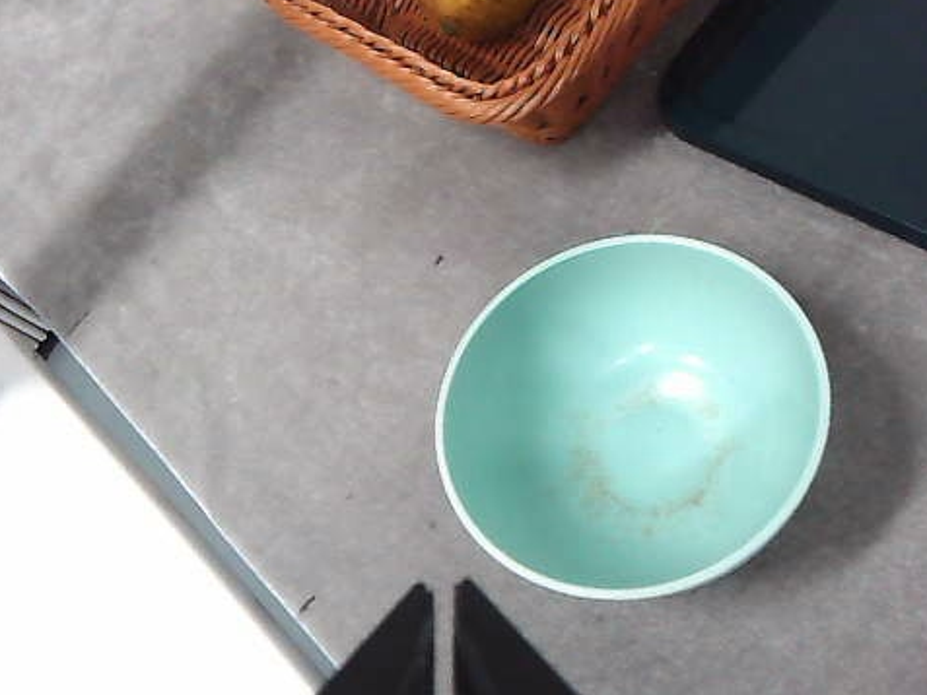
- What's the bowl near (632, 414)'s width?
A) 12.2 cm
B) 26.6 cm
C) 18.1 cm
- A) 12.2 cm
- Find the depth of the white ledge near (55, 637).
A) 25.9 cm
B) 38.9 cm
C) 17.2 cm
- B) 38.9 cm
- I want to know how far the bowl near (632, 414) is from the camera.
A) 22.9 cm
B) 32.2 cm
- B) 32.2 cm
